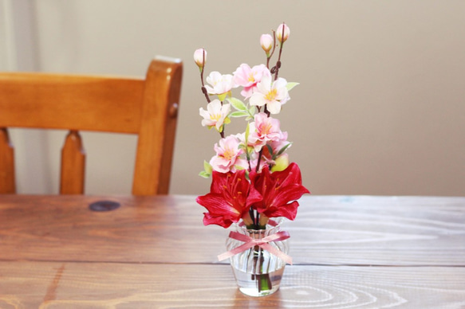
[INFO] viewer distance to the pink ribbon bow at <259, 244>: 117cm
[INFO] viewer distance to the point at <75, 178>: 162cm
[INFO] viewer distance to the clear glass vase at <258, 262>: 120cm
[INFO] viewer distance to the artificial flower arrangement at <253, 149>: 112cm
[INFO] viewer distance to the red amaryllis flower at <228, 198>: 114cm
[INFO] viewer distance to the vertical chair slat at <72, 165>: 162cm
